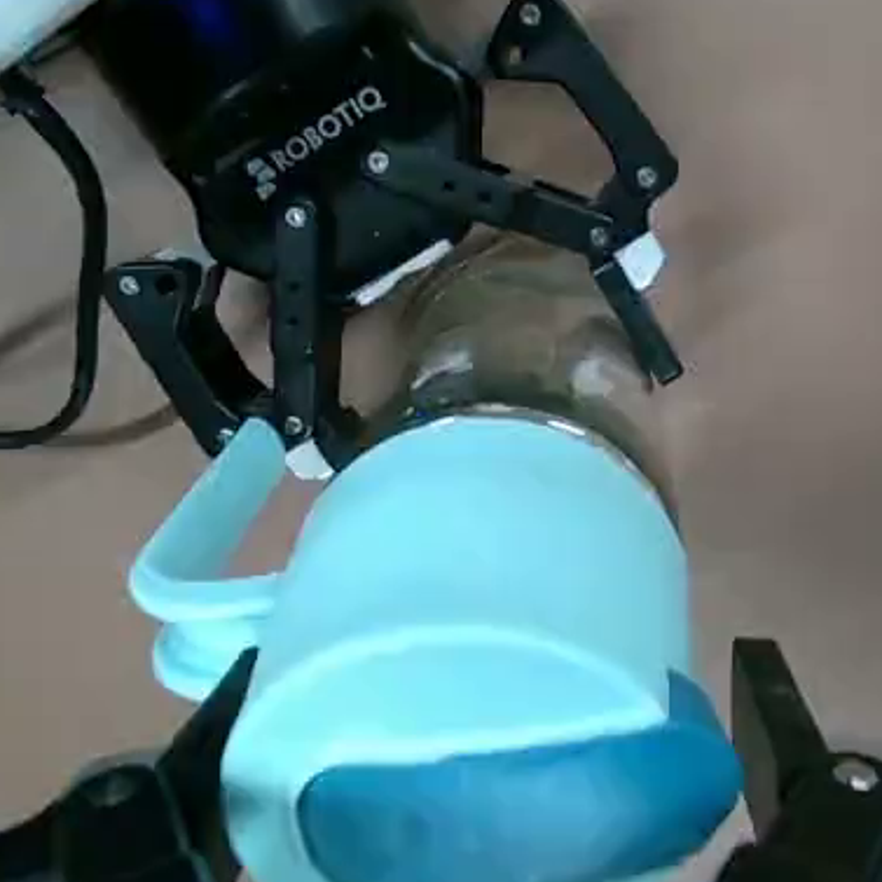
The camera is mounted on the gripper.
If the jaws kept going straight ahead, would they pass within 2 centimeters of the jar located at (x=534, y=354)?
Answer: Nope.
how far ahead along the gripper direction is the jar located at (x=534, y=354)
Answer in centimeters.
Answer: Around 4.6 centimeters to go.
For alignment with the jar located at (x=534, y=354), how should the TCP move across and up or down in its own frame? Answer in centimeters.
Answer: Go 0.1 centimeters right and 4.8 centimeters up.
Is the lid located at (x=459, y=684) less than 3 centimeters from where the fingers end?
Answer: Nope.
